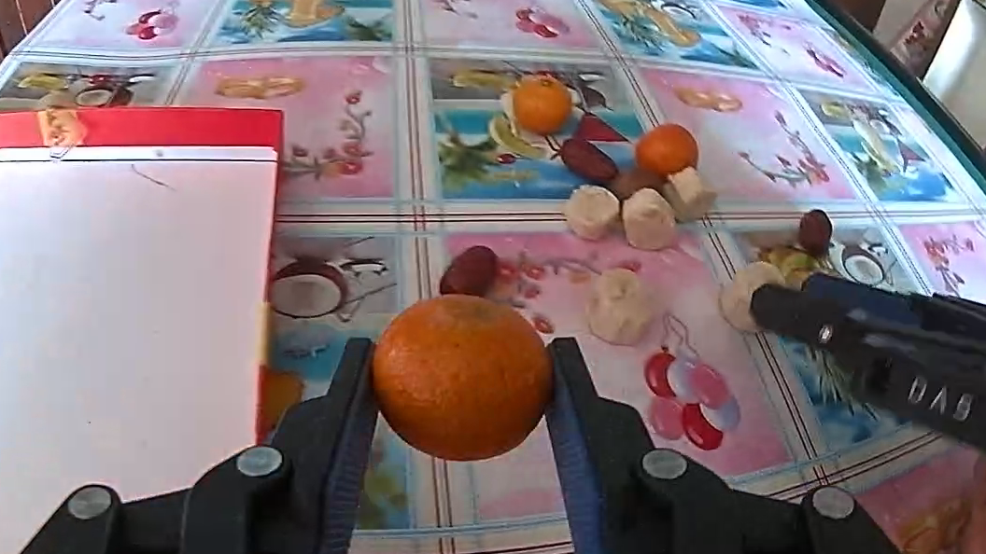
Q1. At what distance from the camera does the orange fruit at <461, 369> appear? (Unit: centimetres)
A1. Approximately 9.4 cm.

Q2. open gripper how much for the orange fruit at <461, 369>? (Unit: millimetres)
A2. That'd be about 32 mm.

